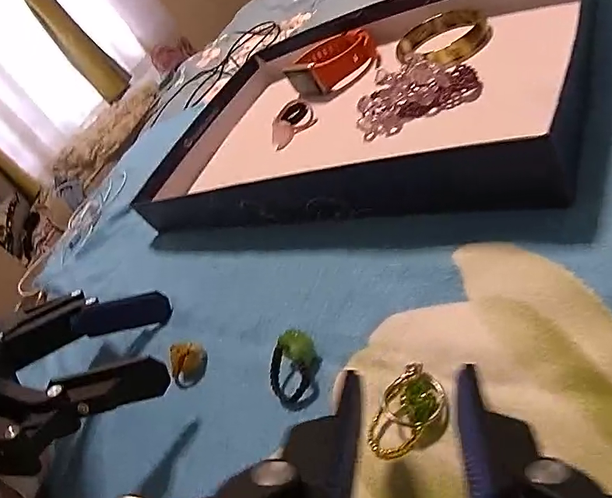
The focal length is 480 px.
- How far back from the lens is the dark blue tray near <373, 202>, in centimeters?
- 19.5 cm.
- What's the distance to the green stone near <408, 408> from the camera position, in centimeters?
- 13.6 cm.
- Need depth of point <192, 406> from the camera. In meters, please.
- 0.204 m.
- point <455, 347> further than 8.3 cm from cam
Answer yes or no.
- Yes.
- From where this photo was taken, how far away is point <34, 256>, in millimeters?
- 1941 mm.
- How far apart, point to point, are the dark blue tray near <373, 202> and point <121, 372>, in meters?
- 0.126 m.
